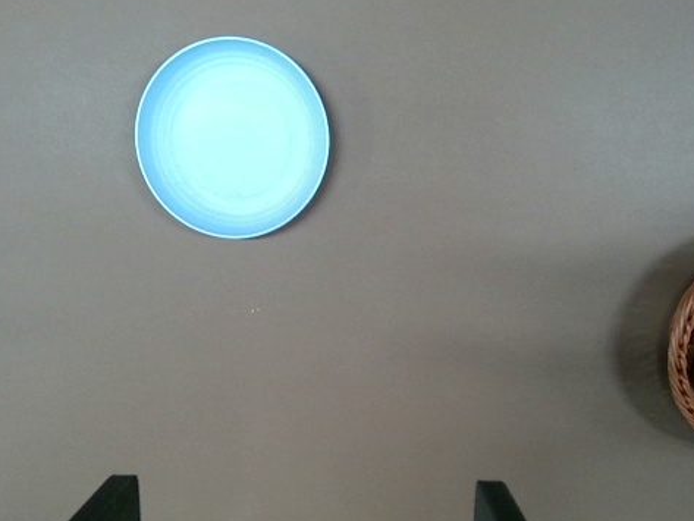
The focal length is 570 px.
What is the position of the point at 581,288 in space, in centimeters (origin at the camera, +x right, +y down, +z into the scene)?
(25.8, 3.1, 62.4)

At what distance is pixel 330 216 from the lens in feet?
2.029

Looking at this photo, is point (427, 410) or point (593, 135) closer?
point (593, 135)

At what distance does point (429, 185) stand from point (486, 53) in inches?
5.65

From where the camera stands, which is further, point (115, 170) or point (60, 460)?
point (60, 460)

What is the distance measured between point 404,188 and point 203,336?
0.278 meters

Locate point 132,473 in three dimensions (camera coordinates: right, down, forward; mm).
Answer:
(-258, 256, 664)

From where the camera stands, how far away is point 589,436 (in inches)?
25.45

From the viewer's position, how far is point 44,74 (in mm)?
604

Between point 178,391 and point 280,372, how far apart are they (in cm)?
12.3

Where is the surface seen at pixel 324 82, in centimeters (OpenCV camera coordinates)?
(-2.3, -18.2, 60.0)

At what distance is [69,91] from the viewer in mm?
606

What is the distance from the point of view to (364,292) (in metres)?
0.629

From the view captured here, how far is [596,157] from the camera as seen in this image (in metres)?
0.605

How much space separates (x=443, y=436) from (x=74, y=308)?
1.470 feet

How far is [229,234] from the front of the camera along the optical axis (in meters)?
0.602

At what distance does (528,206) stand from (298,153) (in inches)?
9.88

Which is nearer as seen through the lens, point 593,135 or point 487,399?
point 593,135

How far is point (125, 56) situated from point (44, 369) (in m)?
0.362

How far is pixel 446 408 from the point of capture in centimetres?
64.5

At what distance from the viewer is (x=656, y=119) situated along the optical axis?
1.964 ft
